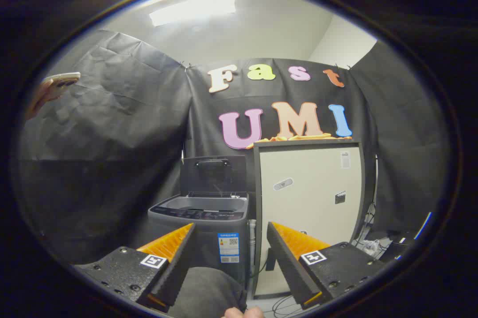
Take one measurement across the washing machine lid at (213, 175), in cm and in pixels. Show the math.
Actual span ≈ 35.0 cm
Edge pixels: (180, 176), (246, 175)
Apparent span = √((246 − 180)² + (176 − 175)²) = 66 px
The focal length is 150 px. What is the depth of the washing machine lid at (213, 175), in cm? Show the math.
Depth = focal length × actual span ÷ apparent span = 150 × 35.0 ÷ 66 = 79.5 cm
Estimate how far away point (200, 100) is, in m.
0.995
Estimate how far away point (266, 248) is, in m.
0.385
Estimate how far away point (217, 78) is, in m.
0.997
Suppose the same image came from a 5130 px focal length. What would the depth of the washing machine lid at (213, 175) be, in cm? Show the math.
Depth = focal length × actual span ÷ apparent span = 5130 × 35.0 ÷ 66 = 2720.5 cm
